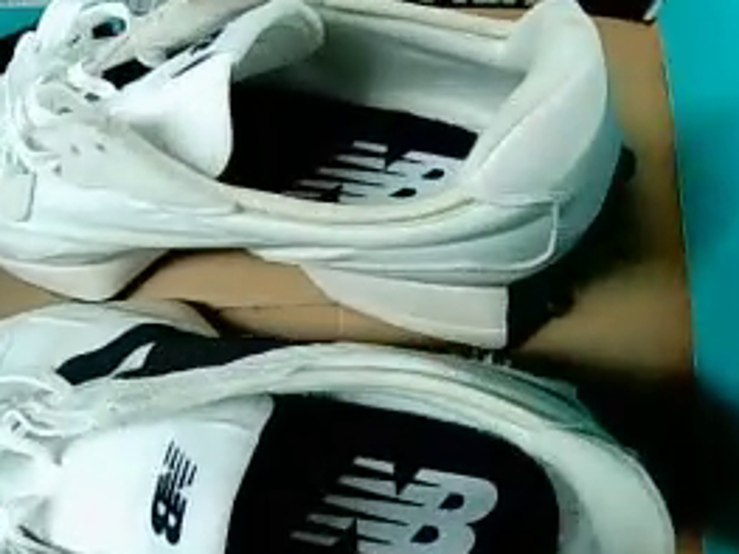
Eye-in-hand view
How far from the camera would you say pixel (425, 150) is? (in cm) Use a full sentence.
The range from the camera to pixel (425, 150) is 19.3 cm.

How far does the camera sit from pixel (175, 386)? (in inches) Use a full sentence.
Measured from the camera, pixel (175, 386) is 5.2 in away.

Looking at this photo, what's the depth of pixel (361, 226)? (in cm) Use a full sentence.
The estimated depth of pixel (361, 226) from the camera is 14.2 cm.

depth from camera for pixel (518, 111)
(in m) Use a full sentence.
The z-distance from the camera to pixel (518, 111) is 0.117 m.

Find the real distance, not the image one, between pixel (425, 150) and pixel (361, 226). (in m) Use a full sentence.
Pixel (361, 226) lies at a distance from pixel (425, 150) of about 0.062 m.

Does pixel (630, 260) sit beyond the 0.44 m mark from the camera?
No.

